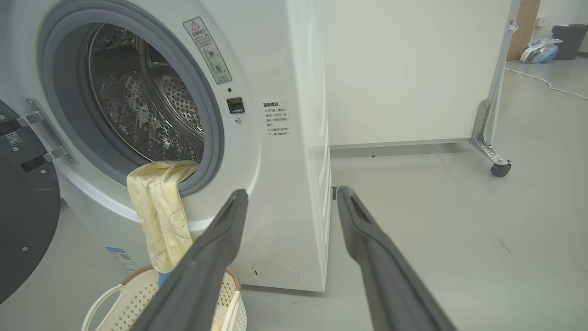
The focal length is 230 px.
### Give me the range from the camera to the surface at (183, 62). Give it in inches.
11.9 in

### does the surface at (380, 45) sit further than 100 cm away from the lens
no

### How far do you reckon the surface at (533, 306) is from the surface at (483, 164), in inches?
22.7 in

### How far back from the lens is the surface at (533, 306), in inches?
17.5 in

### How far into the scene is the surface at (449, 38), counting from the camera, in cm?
71.2 cm

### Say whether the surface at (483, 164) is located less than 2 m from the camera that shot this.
yes

